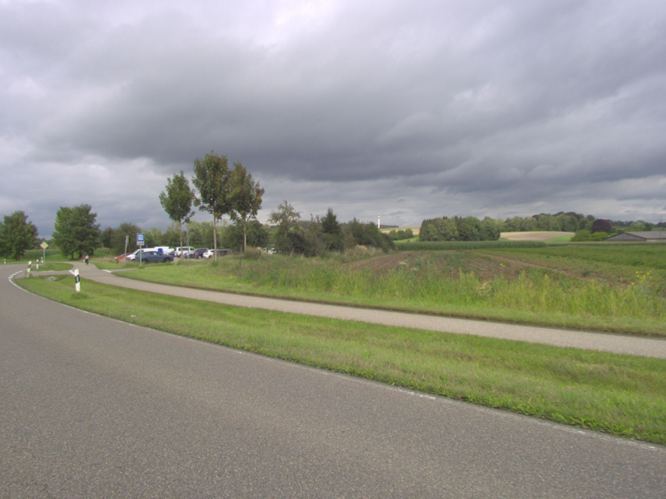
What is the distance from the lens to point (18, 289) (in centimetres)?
2064

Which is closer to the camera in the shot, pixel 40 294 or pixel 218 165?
pixel 40 294

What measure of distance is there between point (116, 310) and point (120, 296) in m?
6.14

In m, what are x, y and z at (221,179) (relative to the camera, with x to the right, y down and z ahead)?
(-6.94, -4.20, 26.95)

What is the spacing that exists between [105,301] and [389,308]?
31.1 feet

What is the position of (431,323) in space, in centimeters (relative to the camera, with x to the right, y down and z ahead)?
(222, 164, 1037)

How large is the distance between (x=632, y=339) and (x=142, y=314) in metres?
10.4

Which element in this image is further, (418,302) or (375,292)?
(375,292)

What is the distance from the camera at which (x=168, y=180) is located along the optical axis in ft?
108

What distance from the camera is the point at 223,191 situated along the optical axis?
87.6 ft

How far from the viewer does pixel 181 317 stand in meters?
11.0

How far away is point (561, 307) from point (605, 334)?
2440 mm

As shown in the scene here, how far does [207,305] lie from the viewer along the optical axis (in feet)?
43.8

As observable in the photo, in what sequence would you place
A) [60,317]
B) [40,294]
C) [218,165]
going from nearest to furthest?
1. [60,317]
2. [40,294]
3. [218,165]

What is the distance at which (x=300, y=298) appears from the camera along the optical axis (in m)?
15.3

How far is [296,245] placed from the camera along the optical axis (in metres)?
43.2

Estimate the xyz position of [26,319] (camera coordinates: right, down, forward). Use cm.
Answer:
(-759, 168, 1037)

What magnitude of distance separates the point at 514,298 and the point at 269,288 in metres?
9.86

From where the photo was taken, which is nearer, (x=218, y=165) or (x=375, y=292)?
(x=375, y=292)

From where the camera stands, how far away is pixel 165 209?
107 feet

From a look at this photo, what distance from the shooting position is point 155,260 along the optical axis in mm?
50833

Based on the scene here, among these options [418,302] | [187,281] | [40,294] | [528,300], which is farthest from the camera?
[187,281]

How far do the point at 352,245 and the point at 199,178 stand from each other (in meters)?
45.6
